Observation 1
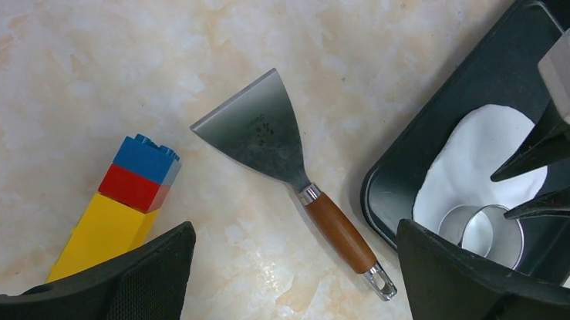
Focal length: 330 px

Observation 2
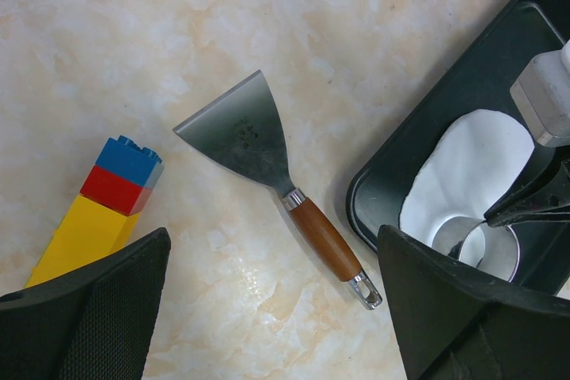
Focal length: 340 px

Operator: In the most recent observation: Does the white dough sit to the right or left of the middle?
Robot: Right.
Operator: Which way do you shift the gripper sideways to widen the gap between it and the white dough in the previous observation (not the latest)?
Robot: Left.
